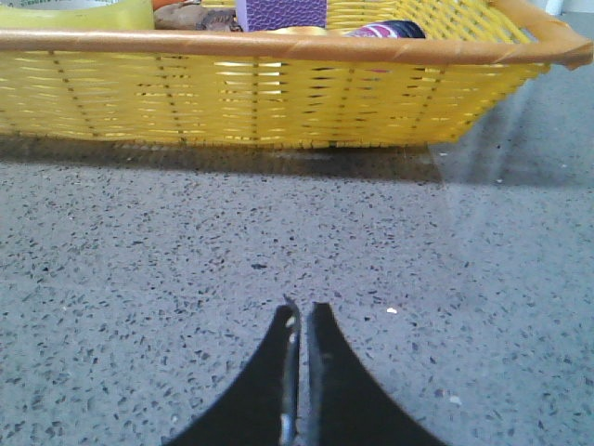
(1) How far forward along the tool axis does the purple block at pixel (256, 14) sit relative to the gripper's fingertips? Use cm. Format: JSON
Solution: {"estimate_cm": 25.4}
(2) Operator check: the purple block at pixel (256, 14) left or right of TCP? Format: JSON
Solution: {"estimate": "left"}
